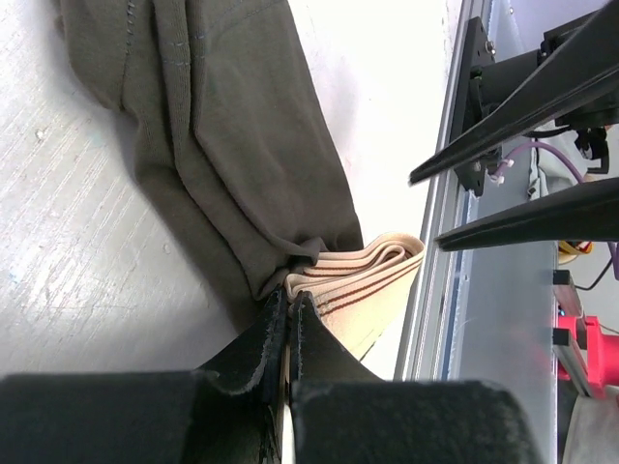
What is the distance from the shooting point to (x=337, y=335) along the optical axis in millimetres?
147

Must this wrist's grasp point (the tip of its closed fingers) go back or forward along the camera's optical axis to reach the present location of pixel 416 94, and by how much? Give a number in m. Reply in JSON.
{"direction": "forward", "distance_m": 0.146}

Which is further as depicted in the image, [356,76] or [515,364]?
[515,364]

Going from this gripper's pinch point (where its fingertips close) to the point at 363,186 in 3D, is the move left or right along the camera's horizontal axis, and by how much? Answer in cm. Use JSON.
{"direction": "right", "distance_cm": 3.6}

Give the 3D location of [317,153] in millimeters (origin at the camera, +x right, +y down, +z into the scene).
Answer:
(1, -35, 161)

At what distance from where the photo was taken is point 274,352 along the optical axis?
87mm

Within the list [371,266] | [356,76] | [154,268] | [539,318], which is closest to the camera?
[154,268]

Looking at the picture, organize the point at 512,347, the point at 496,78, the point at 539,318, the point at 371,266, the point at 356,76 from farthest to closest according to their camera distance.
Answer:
the point at 539,318
the point at 512,347
the point at 496,78
the point at 356,76
the point at 371,266

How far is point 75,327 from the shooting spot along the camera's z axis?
10.4 cm

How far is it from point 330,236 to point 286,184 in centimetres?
3.6

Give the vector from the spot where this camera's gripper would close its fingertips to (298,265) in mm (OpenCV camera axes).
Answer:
(1, -13, 0)

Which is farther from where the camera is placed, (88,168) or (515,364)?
(515,364)

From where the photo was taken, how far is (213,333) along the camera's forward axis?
0.14 m

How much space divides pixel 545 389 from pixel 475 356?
13.42 inches

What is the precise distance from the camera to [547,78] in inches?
3.92

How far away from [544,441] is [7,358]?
66.2 cm

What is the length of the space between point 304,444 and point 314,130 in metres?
0.14

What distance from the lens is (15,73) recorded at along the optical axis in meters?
0.10

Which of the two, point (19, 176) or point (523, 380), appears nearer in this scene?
point (19, 176)

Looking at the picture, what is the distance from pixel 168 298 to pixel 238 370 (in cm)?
6.2

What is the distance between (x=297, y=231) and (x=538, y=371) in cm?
54.7

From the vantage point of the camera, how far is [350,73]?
22.3 centimetres

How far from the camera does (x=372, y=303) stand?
158 millimetres

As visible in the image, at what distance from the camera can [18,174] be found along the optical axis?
3.81 inches

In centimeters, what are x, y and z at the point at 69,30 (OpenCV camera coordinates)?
(-6.4, -5.3, 9.6)

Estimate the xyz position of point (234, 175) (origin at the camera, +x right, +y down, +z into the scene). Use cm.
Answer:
(-2.7, -2.0, 12.7)

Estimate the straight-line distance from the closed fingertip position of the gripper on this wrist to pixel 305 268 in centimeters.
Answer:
1.2
